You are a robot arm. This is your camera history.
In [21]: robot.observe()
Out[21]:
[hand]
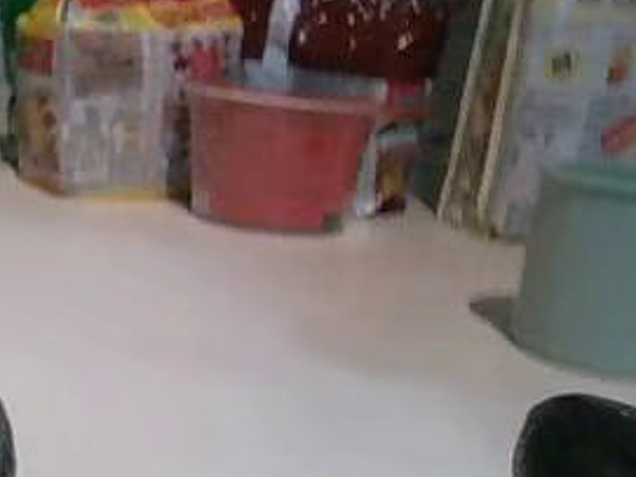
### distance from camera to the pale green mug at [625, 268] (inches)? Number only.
15.6

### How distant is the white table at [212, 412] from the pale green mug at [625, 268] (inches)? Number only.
7.2

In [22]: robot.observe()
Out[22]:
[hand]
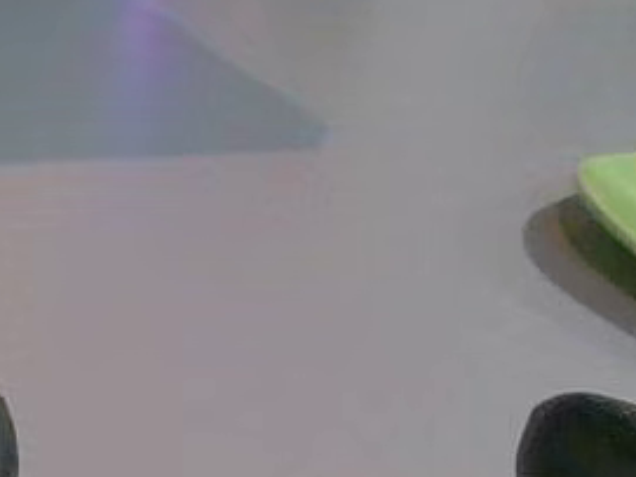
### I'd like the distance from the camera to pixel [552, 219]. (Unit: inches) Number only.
13.6

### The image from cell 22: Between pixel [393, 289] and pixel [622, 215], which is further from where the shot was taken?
pixel [622, 215]

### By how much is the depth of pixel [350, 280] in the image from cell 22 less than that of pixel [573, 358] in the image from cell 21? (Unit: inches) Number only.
5.3

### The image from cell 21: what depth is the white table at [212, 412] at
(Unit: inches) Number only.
12.3

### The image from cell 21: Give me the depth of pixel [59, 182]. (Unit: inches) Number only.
24.4

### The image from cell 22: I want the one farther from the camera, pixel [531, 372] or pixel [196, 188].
pixel [196, 188]

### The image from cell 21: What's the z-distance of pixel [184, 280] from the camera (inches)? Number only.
18.4

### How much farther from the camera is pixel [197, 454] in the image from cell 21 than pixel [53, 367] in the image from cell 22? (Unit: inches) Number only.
2.8

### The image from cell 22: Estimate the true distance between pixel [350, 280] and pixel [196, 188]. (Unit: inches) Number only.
2.9

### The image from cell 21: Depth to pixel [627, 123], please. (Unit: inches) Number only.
26.0

